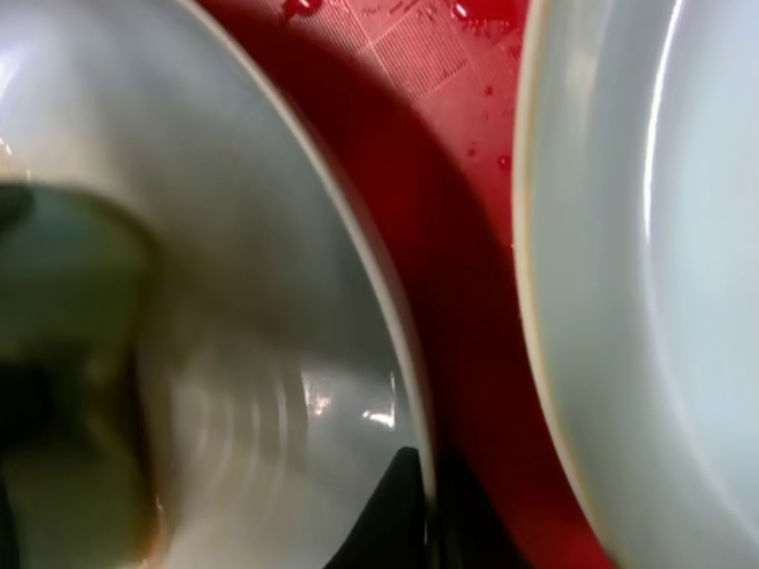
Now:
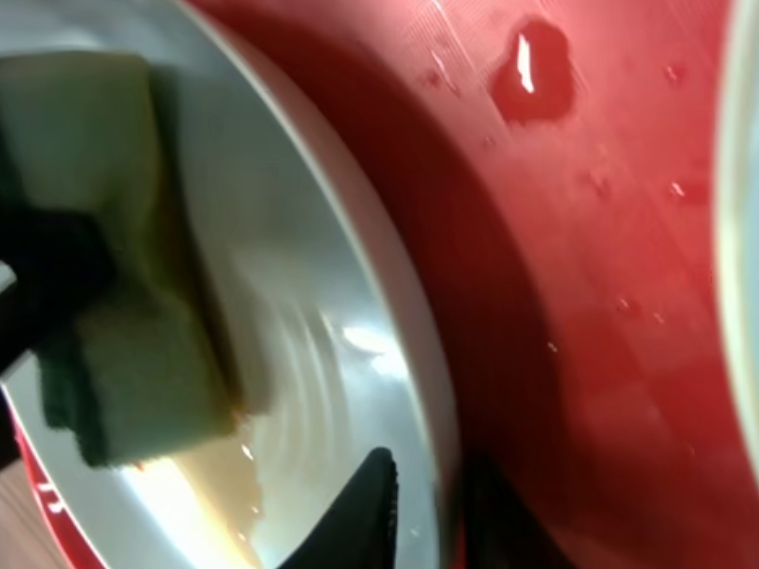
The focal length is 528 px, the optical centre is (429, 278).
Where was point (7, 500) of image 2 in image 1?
out of view
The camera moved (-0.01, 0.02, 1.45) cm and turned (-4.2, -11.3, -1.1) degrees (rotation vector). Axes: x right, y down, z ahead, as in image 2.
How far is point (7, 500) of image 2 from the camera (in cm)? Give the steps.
In image 1: out of view, so can't triangulate
Depth by eye ≈ 32.3 cm
